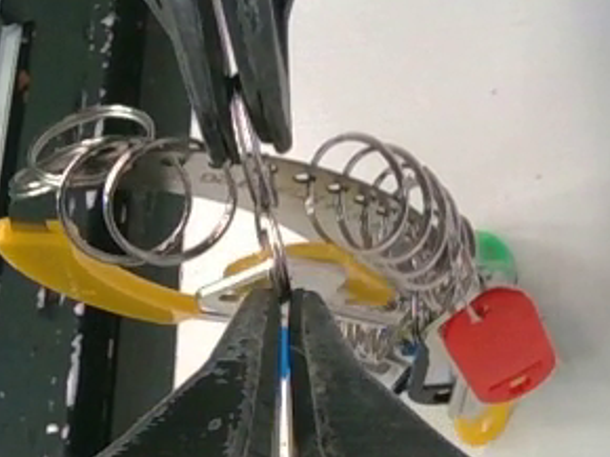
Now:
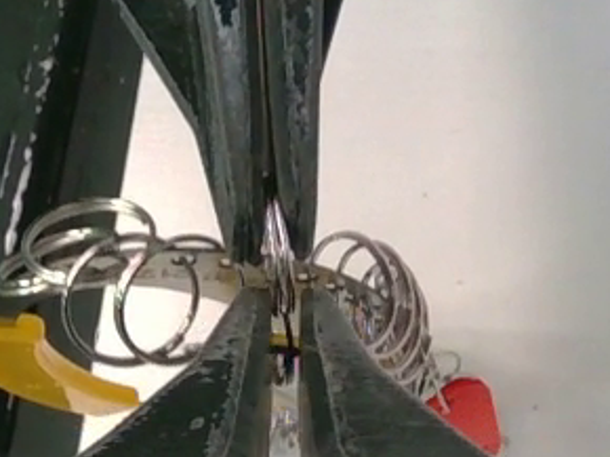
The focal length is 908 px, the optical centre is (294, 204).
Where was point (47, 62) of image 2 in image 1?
[108, 18]
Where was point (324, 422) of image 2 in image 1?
on the gripper
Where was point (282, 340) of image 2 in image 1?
moved
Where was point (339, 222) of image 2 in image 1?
[408, 132]
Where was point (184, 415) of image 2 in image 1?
on the gripper
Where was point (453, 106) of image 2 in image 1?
out of view
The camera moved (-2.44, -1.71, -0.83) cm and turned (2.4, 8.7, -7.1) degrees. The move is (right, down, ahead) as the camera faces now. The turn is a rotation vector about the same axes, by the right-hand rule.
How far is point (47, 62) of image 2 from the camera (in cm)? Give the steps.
Same point in image 1: (108, 18)
Lens distortion: small
Corrected for the turn = (108, 18) rotated by (-2.4, -8.7, 7.1) degrees = (-15, 19)
Disparity in x = -15 - 47 = -62 px
Pixels from centre = -15 - 294 = -309 px
Depth = (focal length · move right - pixels from centre · move ahead) / disparity = (908 · (-2.44) - (-309) · (-0.83)) / (-62) = (-2215.52 - 256.47) / (-62) = -2471.99 / (-62) = 39.9 cm
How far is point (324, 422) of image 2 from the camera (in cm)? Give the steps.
Same point in image 1: it moves with the camera, so can't triangulate
Depth by eye ≈ 9.2 cm
